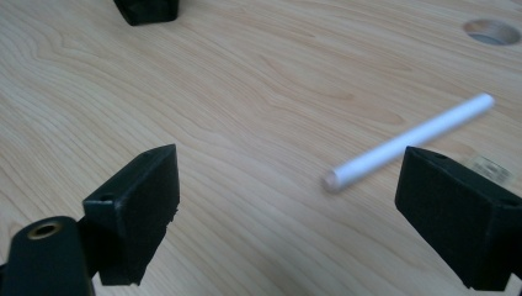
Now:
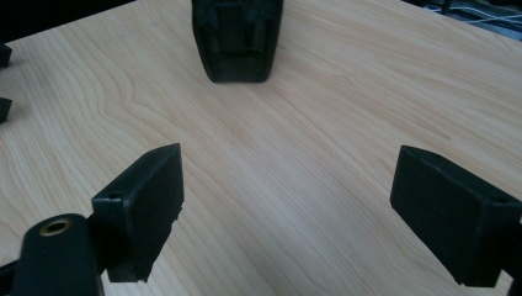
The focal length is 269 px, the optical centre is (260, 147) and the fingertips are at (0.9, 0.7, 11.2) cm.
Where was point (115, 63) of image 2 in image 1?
[43, 23]
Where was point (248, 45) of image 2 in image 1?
out of view
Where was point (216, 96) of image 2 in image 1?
[135, 35]
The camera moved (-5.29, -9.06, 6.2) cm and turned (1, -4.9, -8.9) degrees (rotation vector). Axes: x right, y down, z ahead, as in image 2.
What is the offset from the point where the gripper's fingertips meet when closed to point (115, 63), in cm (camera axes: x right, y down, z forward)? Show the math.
Match in image 1: (43, 23)
Lens distortion: small
With the camera's turn undone = (43, 23) rotated by (-1, 4.9, 8.9) degrees = (100, 7)
Parallax in y = 7 - 63 = -56 px
Pixels from centre = 7 - 147 = -140 px
Depth = (focal length * move down - pixels from centre * move ahead) / parallax = (269 * (-9.06) - (-140) * 6.2) / (-56) = (-2437.14 - (-868)) / (-56) = -1569.14 / (-56) = 28.0 cm
Right of the camera ≈ -15.3 cm
Down from the camera ≈ -8.8 cm
Offset = (right, down, depth) - fingertips = (-15.3, -8.8, 28.0) - (0.9, 0.7, 11.2) = (-16.2, -9.5, 16.8) cm
If I closed now, would that point be between the fingertips? no
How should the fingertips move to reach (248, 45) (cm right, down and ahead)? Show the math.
Match in image 1: out of view, so can't triangulate
Depth by eye ≈ 22.2 cm
Right of the camera = (x - centre x) * depth / focal length = (248 - 260) * 22.2 / 269 = -1.0 cm
Down from the camera = (y - centre y) * depth / focal length = (45 - 147) * 22.2 / 269 = -8.4 cm
Offset = (right, down, depth) - fingertips = (-1.0, -8.4, 22.2) - (0.9, 0.7, 11.2) = (-1.9, -9.1, 11.0) cm
If I closed now, would that point be between the fingertips? no
